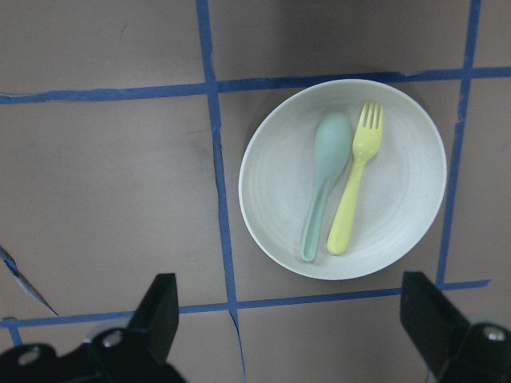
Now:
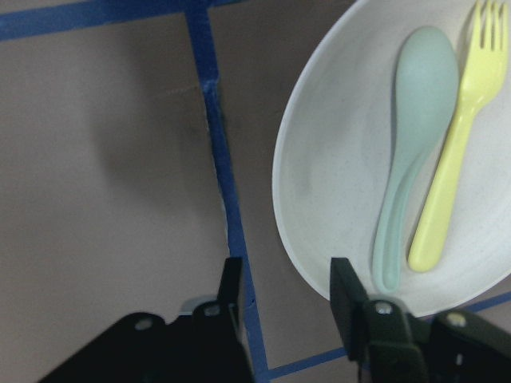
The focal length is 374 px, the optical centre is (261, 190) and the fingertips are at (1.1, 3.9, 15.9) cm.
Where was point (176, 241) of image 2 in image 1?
[190, 209]
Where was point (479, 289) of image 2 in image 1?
[369, 270]
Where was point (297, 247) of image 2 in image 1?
[255, 224]
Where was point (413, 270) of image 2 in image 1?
[330, 253]
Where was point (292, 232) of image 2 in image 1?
[252, 215]
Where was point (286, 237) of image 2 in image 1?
[246, 215]
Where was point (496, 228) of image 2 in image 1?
[388, 236]
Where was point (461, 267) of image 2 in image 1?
[362, 256]
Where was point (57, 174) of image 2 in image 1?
[136, 163]
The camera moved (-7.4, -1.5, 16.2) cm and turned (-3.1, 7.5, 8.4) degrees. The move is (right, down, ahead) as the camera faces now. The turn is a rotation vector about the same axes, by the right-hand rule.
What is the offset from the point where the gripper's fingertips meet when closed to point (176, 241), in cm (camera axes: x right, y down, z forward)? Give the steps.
Same point in image 1: (190, 209)
Lens distortion: small
Corrected for the turn = (190, 209) rotated by (3.1, -7.5, -8.4) degrees = (140, 203)
Disparity in y = 203 - 241 = -38 px
Pixels from centre = 203 - 190 = 13 px
Depth = (focal length * move down - pixels from centre * move ahead) / disparity = (374 * (-1.5) - 13 * 16.2) / (-38) = (-561 - 210.6) / (-38) = -771.6 / (-38) = 20.3 cm
Right of the camera = (x - centre x) * depth / focal length = (176 - 261) * 20.3 / 374 = -4.6 cm
Down from the camera = (y - centre y) * depth / focal length = (241 - 190) * 20.3 / 374 = 2.8 cm
From the fingertips = (right, down, depth) - fingertips = (-4.6, 2.8, 20.3) - (1.1, 3.9, 15.9) = (-5.7, -1.1, 4.4) cm
If I closed now, would that point be between the fingertips? no
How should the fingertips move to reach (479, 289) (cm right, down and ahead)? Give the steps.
Same point in image 1: (369, 270)
Lens distortion: small
Corrected for the turn = (369, 270) rotated by (3.1, -7.5, -8.4) degrees = (326, 235)
Disparity in x = 326 - 479 = -153 px
Pixels from centre = 326 - 261 = 65 px
Depth = (focal length * move right - pixels from centre * move ahead) / disparity = (374 * (-7.4) - 65 * 16.2) / (-153) = (-2767.6 - 1053) / (-153) = -3820.6 / (-153) = 25.0 cm
Right of the camera = (x - centre x) * depth / focal length = (479 - 261) * 25.0 / 374 = 14.6 cm
Down from the camera = (y - centre y) * depth / focal length = (289 - 190) * 25.0 / 374 = 6.6 cm
From the fingertips = (right, down, depth) - fingertips = (14.6, 6.6, 25.0) - (1.1, 3.9, 15.9) = (13.5, 2.7, 9.1) cm
If I closed now, would that point be between the fingertips? no
